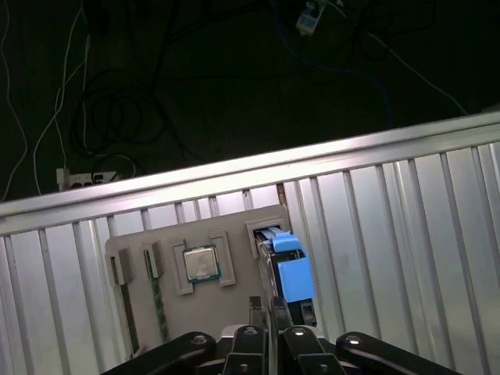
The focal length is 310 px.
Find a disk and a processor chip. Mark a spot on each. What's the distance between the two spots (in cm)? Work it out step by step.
Disk: pixel (294, 275), depth ≈ 19.8 cm
Processor chip: pixel (201, 263), depth ≈ 33.4 cm
Gap in the image plane ≈ 8.5 cm
Depth gap = 33.4 − 19.8 = 13.6 cm
Distance = √(gap in the image plane² + depth gap²) = √(8.5² + 13.6²) = 16.0 cm
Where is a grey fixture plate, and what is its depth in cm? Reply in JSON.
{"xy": [235, 313], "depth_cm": 34.6}
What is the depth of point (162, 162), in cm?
117.9
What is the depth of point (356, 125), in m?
1.206
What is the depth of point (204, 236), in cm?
34.4
